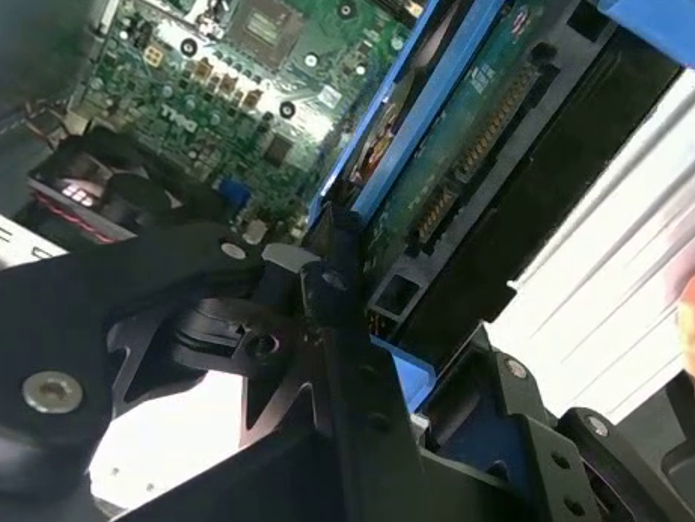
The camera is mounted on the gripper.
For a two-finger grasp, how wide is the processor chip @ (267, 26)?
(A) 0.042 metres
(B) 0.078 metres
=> A
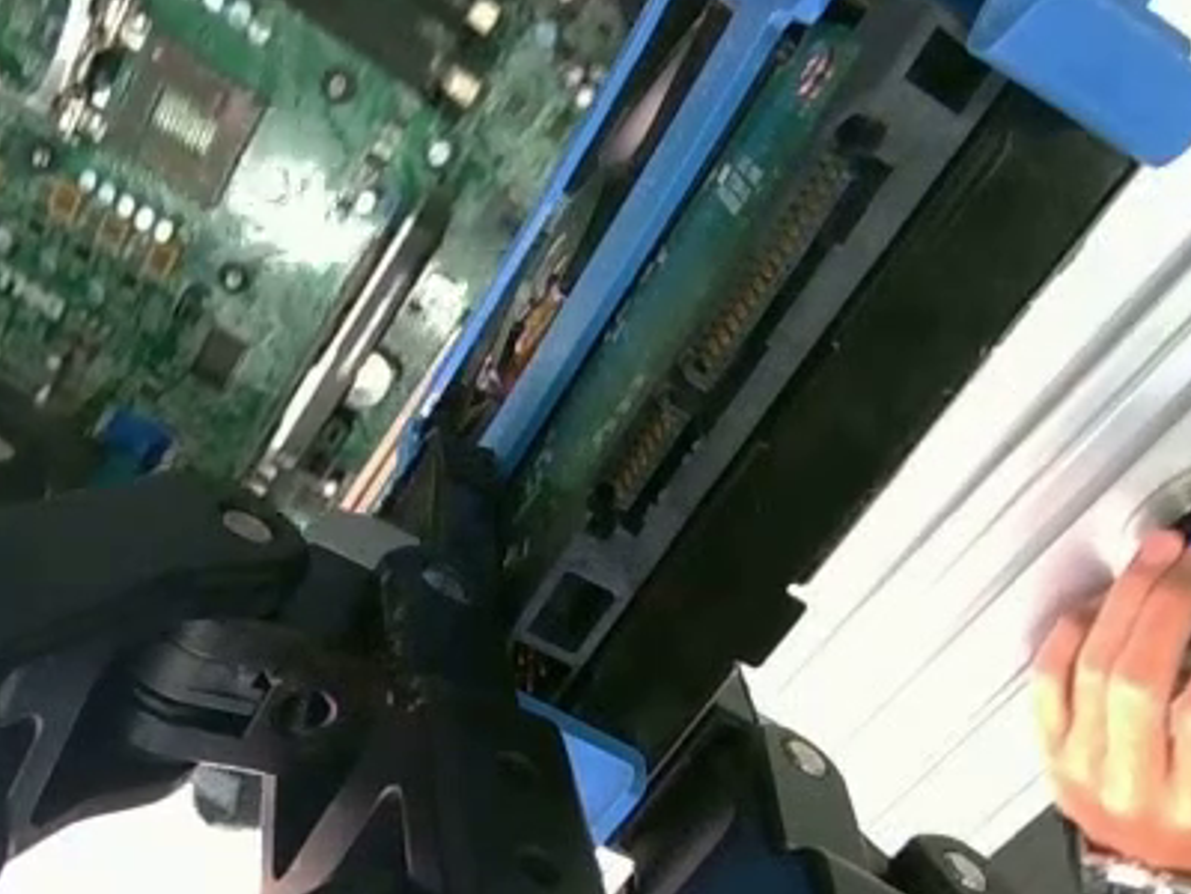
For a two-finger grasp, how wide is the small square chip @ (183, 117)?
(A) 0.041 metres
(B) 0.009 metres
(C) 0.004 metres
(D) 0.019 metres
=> A
